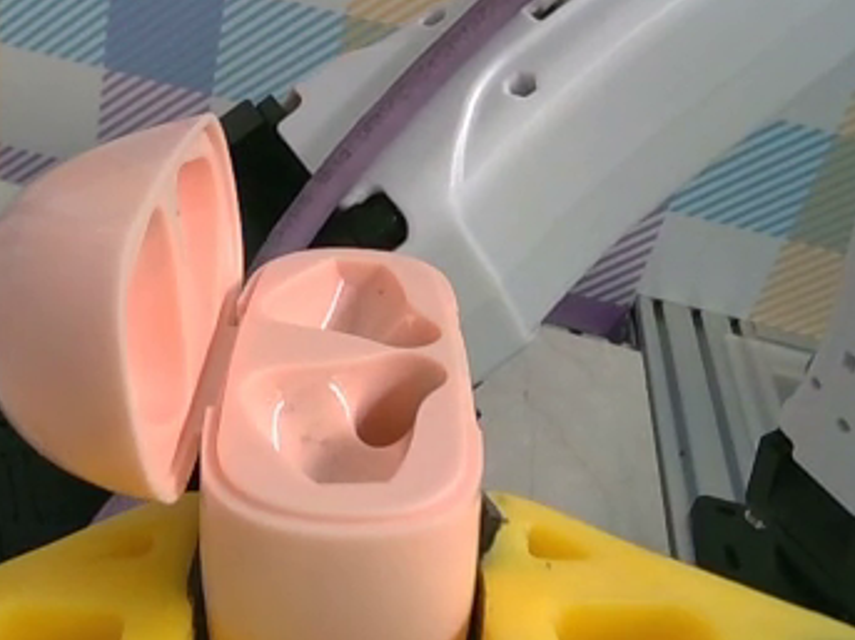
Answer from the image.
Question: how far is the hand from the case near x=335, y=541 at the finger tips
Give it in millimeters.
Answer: 33

